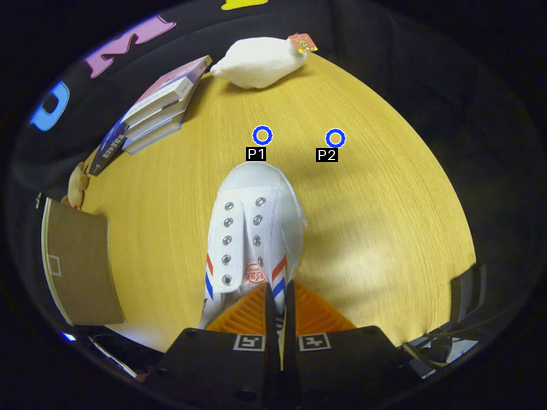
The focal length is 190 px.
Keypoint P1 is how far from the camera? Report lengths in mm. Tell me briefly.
About 248 mm from the camera.
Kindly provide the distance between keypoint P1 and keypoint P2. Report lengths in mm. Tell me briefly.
~100 mm
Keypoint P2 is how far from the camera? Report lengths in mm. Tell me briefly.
213 mm or so.
